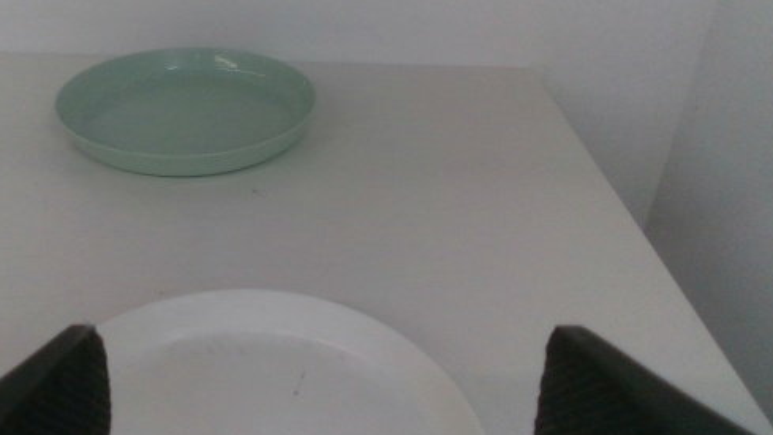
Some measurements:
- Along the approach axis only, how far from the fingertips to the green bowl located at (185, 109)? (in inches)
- ~17.0 inches
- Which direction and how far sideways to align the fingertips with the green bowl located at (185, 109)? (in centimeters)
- 8.9 centimeters to the left
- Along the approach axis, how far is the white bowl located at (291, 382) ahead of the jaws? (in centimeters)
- ~16.9 centimeters
